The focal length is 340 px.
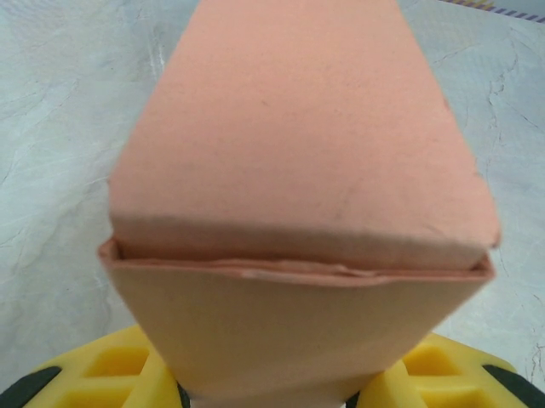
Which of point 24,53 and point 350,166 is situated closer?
point 350,166

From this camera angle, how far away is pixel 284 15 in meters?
0.064

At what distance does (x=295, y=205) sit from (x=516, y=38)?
0.419 m

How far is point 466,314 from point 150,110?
0.146m

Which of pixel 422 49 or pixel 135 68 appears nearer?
pixel 135 68

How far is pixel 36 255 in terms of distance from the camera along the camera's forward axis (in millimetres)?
140

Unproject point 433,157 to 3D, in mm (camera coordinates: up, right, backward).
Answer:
(6, 22, -44)

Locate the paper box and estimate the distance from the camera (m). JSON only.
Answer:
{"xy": [299, 154], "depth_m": 0.042}

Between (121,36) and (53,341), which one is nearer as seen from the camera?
(53,341)

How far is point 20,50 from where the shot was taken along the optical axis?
248mm

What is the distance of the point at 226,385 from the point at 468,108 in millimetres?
258

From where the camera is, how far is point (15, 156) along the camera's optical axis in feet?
0.579

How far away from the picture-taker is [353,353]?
0.052 m

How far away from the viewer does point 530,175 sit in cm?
19.7

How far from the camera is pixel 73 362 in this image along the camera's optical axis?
6.4cm

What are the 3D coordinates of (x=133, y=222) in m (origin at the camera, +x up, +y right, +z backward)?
(-0.002, -0.015, -0.037)

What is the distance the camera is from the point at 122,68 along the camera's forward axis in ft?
0.792
